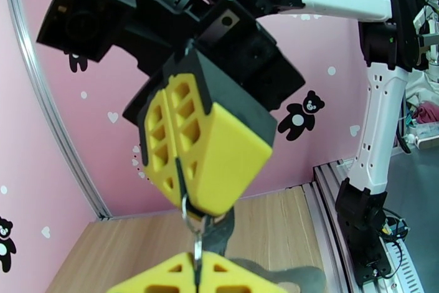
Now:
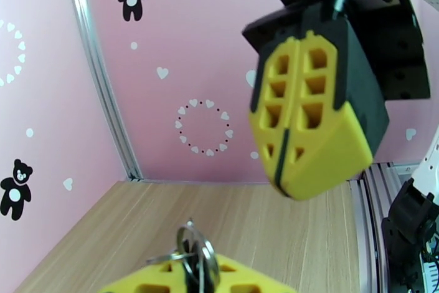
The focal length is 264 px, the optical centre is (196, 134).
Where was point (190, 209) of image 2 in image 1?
[160, 236]
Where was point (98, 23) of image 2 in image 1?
[48, 76]
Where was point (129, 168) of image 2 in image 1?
[97, 208]
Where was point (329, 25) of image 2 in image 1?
moved
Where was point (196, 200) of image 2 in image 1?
[163, 228]
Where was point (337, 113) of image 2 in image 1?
moved
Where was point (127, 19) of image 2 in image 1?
[75, 70]
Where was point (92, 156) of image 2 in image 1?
[62, 203]
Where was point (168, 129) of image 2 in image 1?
[127, 168]
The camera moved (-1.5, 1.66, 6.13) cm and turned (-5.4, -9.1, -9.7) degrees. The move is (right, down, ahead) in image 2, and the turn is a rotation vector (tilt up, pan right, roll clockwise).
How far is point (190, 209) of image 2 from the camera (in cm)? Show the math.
In image 1: (160, 236)
Lens distortion: too large to triangulate
Depth by eye ≈ 61.9 cm
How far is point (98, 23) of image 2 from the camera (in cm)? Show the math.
In image 1: (48, 76)
Lens distortion: too large to triangulate
Depth by eye ≈ 73.0 cm
